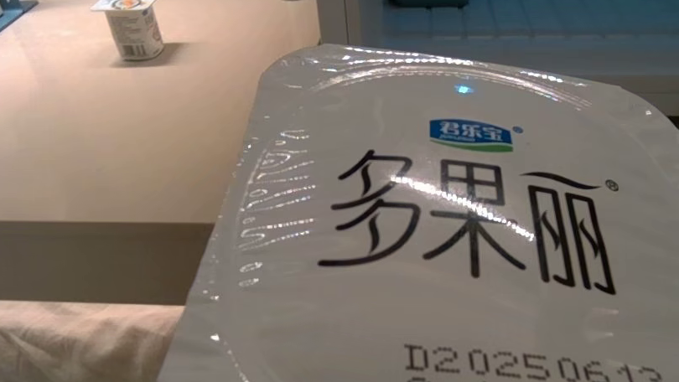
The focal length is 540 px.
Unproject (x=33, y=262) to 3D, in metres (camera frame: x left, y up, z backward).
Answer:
(0.241, -0.057, -0.445)

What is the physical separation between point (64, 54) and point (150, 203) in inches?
14.06

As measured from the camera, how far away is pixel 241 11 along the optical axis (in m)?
0.742

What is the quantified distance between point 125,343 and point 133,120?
13.30 inches

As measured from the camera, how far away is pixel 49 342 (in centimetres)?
74.6

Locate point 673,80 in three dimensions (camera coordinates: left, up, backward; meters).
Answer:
(-0.261, 0.087, -0.412)

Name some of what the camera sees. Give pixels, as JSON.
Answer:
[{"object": "foil-lidded cup", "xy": [478, 276]}]

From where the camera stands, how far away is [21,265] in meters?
0.449

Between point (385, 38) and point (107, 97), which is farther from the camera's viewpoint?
point (107, 97)

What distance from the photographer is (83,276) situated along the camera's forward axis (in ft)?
1.470

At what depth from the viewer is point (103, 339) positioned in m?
0.729

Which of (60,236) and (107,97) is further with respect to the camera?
(107,97)

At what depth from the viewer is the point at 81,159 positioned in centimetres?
47.8

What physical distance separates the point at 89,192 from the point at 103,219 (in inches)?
1.66

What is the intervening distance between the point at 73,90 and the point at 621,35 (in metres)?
0.533

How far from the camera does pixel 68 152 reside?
488mm

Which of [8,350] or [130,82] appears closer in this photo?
[130,82]

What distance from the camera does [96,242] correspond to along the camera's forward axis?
0.420 m
